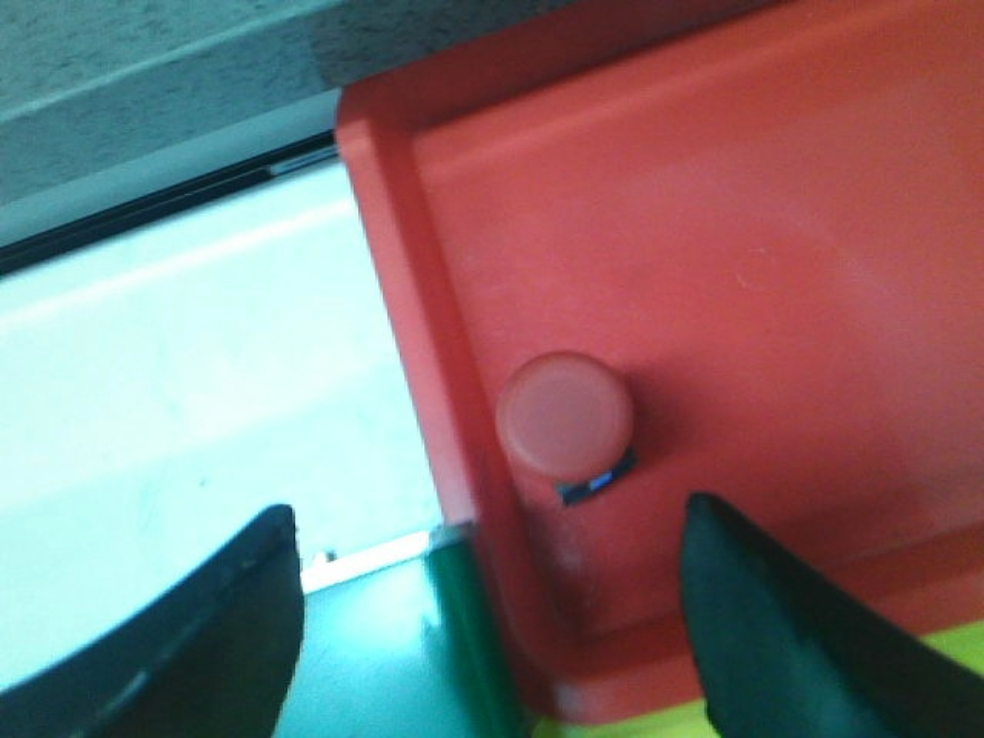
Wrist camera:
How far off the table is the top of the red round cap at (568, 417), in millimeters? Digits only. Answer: 80
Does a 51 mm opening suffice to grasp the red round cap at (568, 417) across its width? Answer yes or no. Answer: yes
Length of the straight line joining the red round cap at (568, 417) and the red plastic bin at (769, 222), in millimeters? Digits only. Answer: 137
